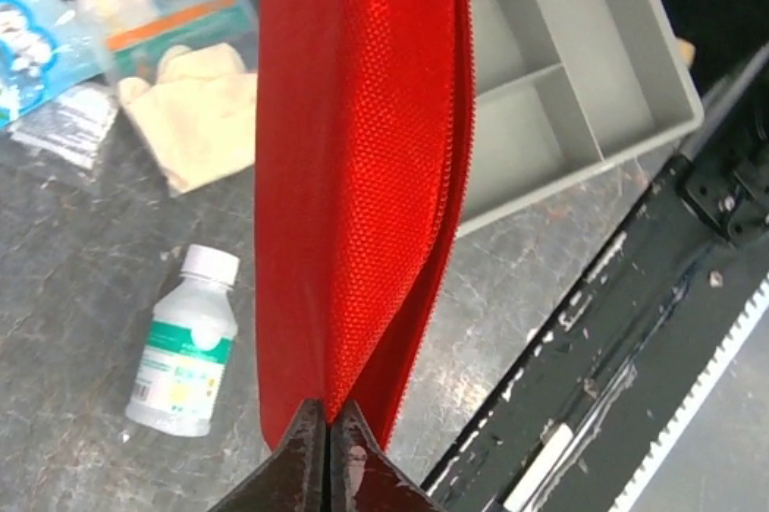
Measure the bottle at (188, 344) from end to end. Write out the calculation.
Actual span ~ 9.9 cm
Edges: (163, 432), (215, 250)
Apparent span = sqrt((215 - 163)**2 + (432 - 250)**2) = 189 px
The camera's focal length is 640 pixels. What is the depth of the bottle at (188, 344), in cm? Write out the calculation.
Depth = focal length * actual span / apparent span = 640 * 9.9 / 189 = 33.5 cm
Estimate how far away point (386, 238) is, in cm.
12.8
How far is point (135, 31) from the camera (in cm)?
34.9
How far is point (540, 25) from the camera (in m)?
0.402
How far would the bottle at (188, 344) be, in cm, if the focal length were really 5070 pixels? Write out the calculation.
Depth = focal length * actual span / apparent span = 5070 * 9.9 / 189 = 265.6 cm
